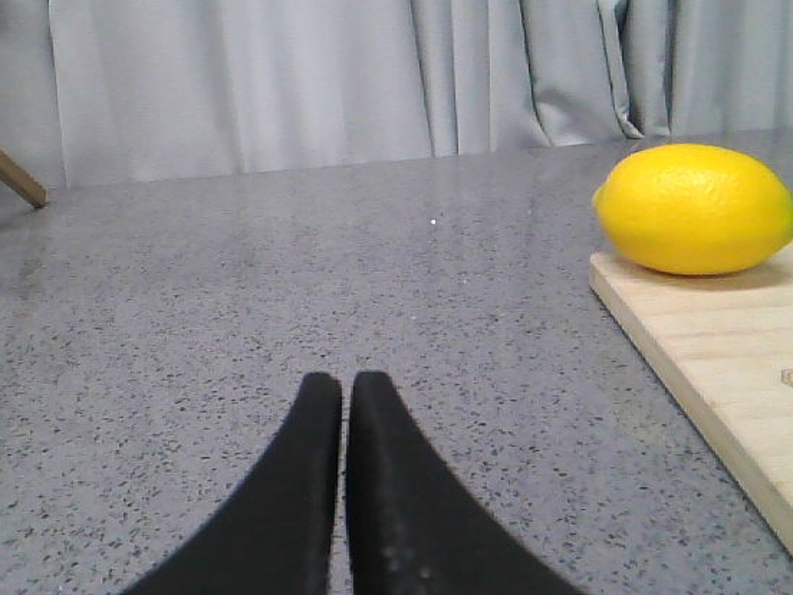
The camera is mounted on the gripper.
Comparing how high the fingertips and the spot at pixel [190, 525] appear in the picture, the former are higher.
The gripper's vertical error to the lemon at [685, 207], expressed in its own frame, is 0.037 m down.
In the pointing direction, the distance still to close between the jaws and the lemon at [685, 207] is 0.208 m.
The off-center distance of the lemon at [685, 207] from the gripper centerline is 0.158 m right.
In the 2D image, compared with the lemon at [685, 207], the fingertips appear lower.
